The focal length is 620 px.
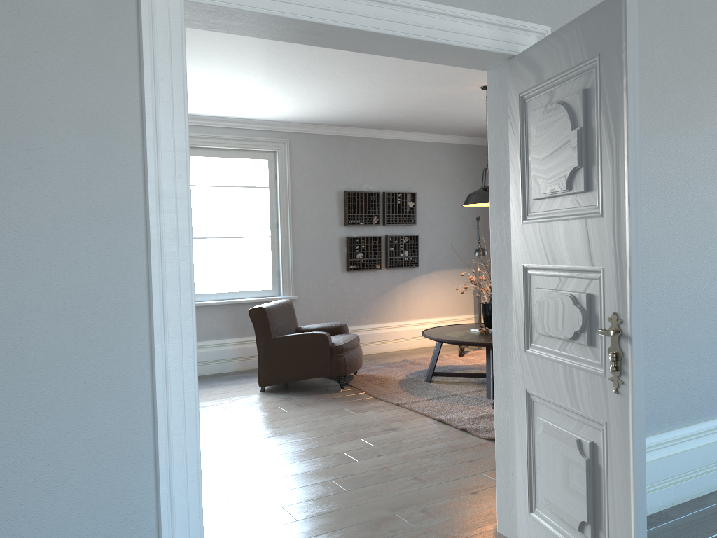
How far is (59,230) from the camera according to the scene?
1735 mm

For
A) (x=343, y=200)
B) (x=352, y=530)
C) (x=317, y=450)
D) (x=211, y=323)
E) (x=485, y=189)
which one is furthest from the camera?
(x=343, y=200)

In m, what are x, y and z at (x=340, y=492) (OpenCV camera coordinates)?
(-0.10, 1.21, 3.32)

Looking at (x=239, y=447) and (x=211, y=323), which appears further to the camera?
(x=211, y=323)

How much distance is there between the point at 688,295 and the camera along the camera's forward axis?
3.13 m

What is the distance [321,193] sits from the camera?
7.29m

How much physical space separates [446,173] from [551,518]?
619 cm

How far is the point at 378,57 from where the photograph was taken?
4.71 m

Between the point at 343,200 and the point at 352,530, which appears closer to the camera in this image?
the point at 352,530

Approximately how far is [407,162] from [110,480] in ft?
21.4

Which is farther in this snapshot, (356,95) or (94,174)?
(356,95)

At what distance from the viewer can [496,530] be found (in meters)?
2.82

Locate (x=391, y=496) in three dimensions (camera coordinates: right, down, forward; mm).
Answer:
(170, 1209, 3245)

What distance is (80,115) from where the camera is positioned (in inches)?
69.2

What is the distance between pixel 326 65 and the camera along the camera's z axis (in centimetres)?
487

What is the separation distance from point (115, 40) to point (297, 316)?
550 cm

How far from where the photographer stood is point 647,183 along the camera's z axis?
9.74 feet

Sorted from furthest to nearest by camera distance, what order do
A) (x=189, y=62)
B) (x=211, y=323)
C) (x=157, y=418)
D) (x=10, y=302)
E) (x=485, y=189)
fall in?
(x=211, y=323) > (x=485, y=189) > (x=189, y=62) > (x=157, y=418) > (x=10, y=302)

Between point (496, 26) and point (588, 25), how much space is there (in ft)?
1.60

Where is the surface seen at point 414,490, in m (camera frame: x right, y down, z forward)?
(0.30, 1.20, 3.32)

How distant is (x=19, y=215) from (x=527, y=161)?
181 centimetres

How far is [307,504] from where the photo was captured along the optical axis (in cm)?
318

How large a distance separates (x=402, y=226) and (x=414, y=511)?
16.8ft
